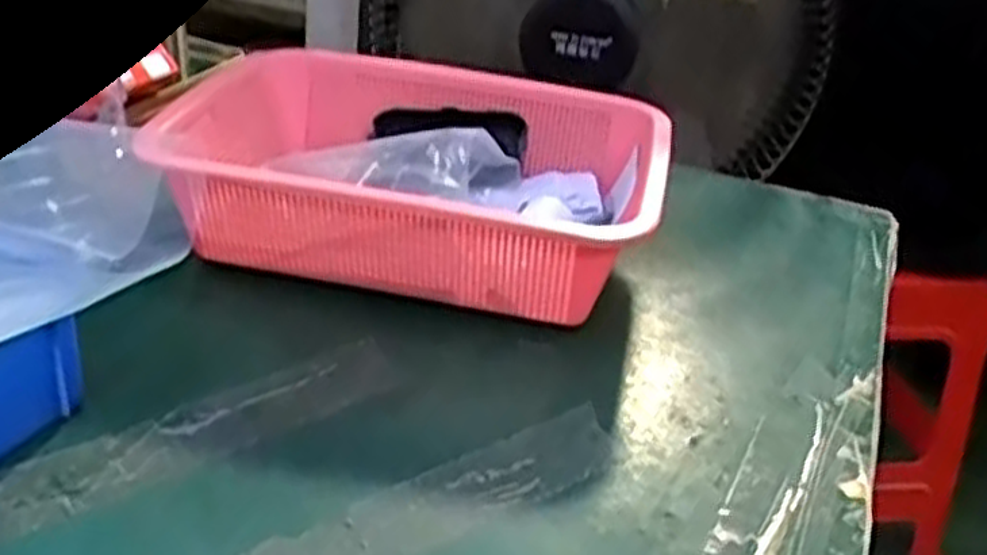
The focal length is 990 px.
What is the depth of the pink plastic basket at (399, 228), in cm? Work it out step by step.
Edge pixels: (140, 128), (658, 225)
Actual size ≈ 33.6 cm
Size in the image = √((658 − 140)² + (225 − 128)²) = 527 px
Depth = focal length × actual size / size in the image = 990 × 33.6 / 527 = 63.1 cm
